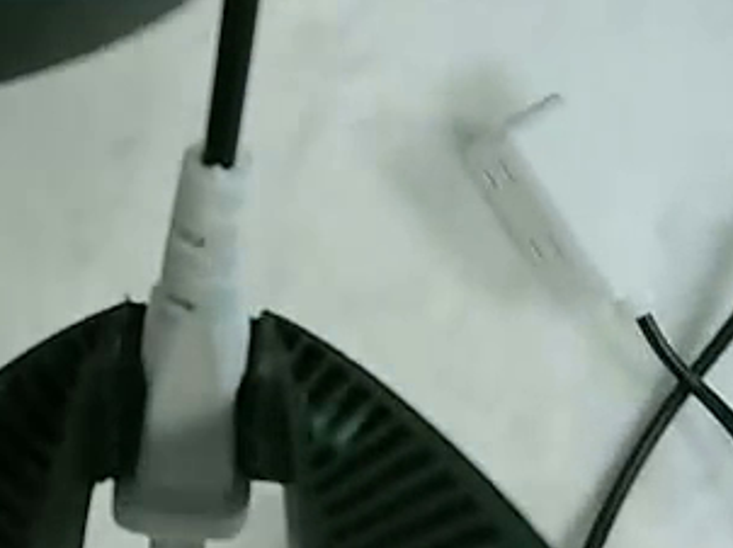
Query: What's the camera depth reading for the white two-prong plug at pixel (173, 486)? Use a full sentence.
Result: Looking through the camera, the white two-prong plug at pixel (173, 486) is about 12.9cm away.
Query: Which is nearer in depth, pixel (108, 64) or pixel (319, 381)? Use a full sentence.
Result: Between pixel (108, 64) and pixel (319, 381), the one closer to the camera is pixel (319, 381).
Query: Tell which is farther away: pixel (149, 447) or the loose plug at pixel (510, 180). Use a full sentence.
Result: When pixel (149, 447) and the loose plug at pixel (510, 180) are compared by camera distance, the farther is the loose plug at pixel (510, 180).
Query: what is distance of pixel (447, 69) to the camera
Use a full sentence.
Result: The range from the camera to pixel (447, 69) is 30.5cm.
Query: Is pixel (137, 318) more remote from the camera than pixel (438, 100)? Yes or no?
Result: no
